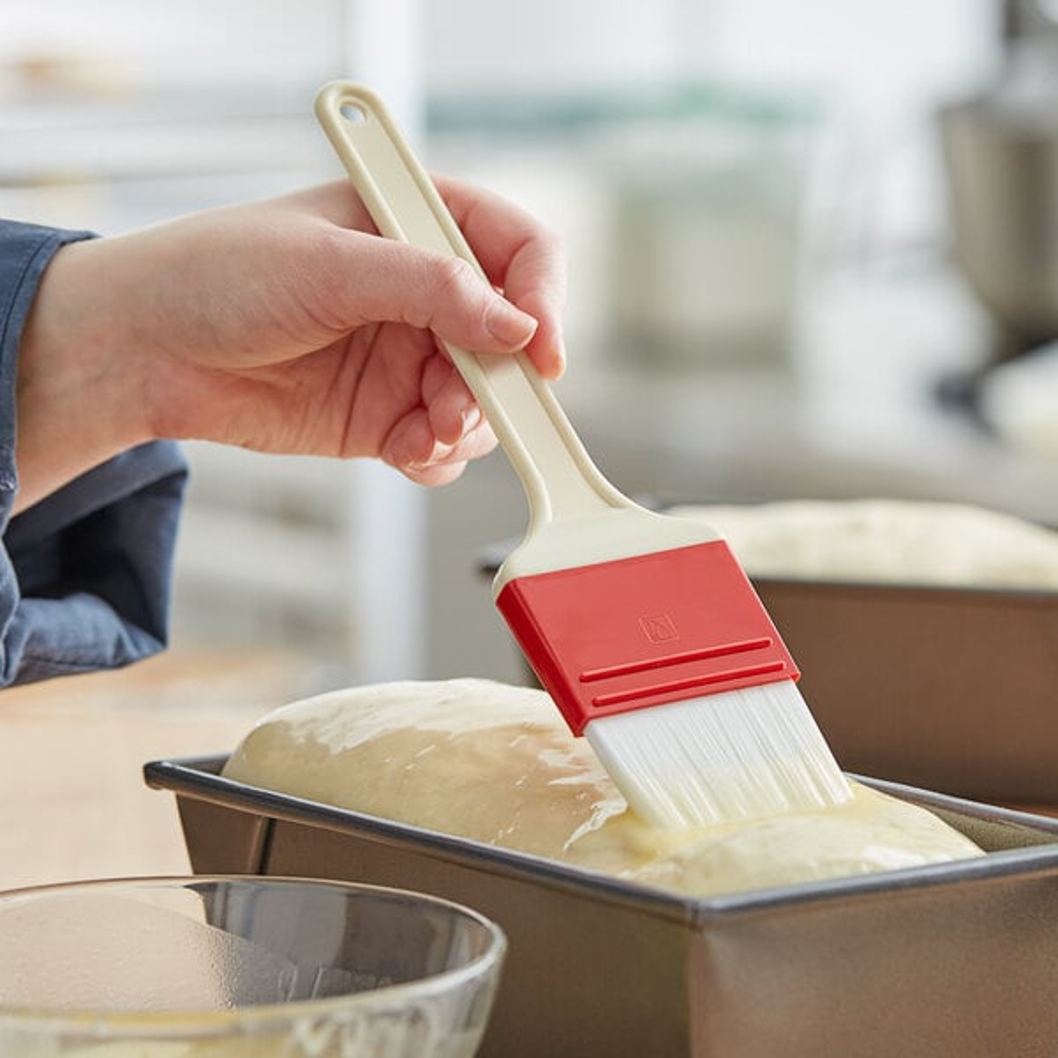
- how big is the red brush ferrule lengthwise
Answer in millimeters.
- 65mm
- What's the distance to the bread dough loaf at (552, 790) from the camera position, in millimeters?
- 764mm
- How big is the pastry brush along its longest side, in millimeters?
- 212mm
- 110mm wide hole, the pastry brush pass or not
- yes
- Edge to edge, how wide is the cream brush handle, in millimeters?
- 21mm
